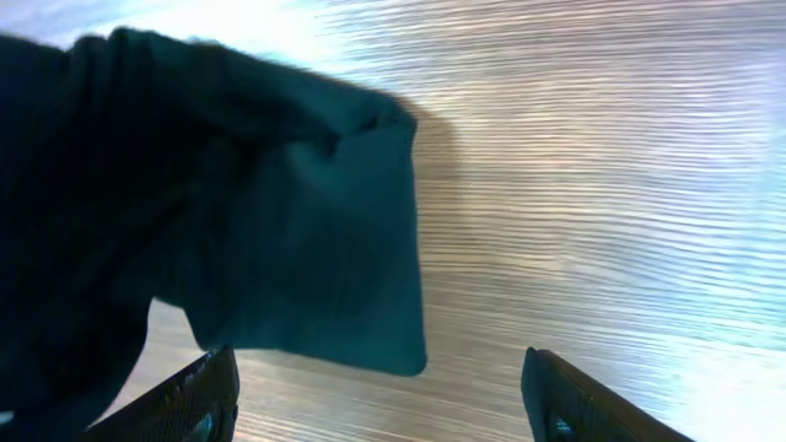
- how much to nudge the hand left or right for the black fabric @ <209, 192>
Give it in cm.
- left: 11.5 centimeters
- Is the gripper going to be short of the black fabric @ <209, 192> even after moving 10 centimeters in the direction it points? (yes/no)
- yes
